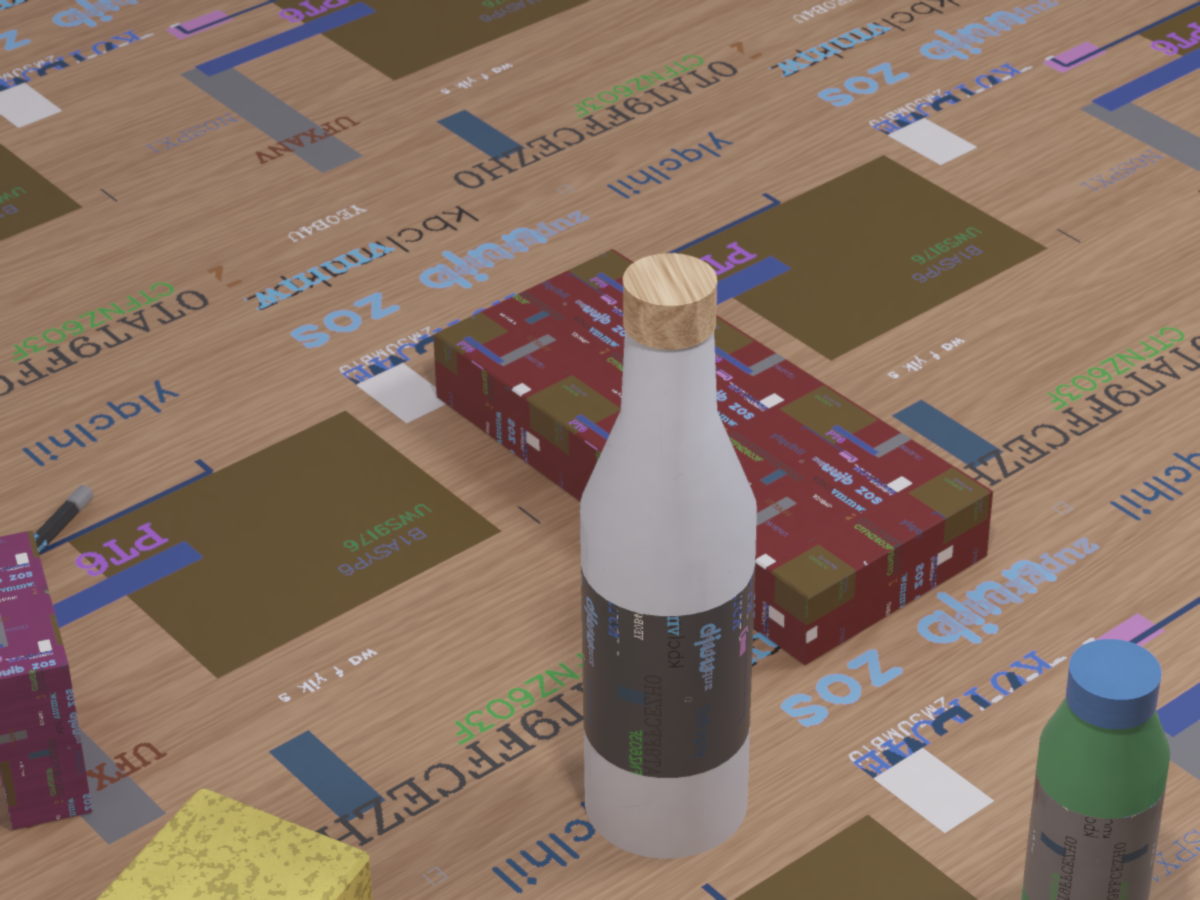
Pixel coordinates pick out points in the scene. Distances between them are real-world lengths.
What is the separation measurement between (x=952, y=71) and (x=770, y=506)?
0.423 m

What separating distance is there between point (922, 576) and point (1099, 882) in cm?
20.1

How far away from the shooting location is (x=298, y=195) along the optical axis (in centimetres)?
138.9

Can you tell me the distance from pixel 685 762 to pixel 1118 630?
0.218 m

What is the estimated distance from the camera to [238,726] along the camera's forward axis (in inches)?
42.86

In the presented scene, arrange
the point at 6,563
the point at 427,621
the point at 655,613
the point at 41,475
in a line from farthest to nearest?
the point at 41,475
the point at 427,621
the point at 6,563
the point at 655,613

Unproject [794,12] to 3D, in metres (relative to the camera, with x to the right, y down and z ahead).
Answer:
(0.104, -0.234, 1.531)

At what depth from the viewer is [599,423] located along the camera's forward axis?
1.181m

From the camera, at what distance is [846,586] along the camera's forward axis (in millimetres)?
1105

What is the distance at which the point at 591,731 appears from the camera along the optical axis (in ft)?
3.334

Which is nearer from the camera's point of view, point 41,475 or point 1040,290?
point 41,475

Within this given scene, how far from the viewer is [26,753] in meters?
1.025

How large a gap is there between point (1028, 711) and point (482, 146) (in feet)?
1.549

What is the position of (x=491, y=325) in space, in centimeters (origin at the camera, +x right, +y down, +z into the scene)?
(-4.7, -5.4, 123.8)

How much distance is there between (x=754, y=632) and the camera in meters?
1.129

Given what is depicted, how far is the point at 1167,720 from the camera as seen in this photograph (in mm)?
1087

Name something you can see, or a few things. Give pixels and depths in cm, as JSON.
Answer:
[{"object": "bottle", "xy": [1099, 780], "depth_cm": 94.1}]

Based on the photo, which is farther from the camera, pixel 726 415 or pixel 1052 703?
pixel 726 415
